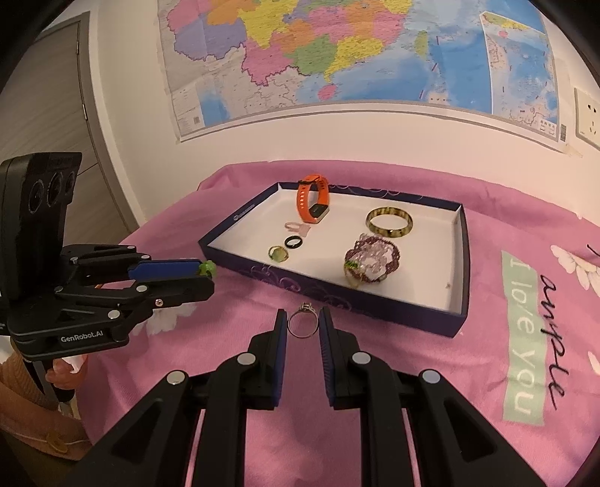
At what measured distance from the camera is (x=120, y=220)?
40.06 inches

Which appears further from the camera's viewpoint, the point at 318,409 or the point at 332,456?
the point at 318,409

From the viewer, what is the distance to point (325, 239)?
0.915 feet

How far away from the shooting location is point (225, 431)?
0.151 feet

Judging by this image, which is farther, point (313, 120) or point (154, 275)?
point (313, 120)

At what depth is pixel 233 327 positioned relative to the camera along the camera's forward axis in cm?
20.1

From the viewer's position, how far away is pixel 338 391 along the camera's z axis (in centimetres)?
6.8

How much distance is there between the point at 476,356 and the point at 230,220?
327 mm

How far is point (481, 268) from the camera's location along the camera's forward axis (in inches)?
7.68

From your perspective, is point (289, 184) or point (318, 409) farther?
point (289, 184)

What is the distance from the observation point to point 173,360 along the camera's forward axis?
17.6 centimetres

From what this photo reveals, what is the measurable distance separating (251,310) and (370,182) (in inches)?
11.39

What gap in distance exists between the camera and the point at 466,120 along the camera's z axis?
0.233m

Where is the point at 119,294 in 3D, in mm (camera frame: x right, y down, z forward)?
(-101, 19, 98)

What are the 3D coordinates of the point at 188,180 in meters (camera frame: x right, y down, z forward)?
(-0.385, -0.270, 0.691)

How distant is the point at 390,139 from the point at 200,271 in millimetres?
349

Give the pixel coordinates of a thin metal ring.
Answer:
[303,325]

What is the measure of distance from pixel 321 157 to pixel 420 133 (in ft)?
0.639
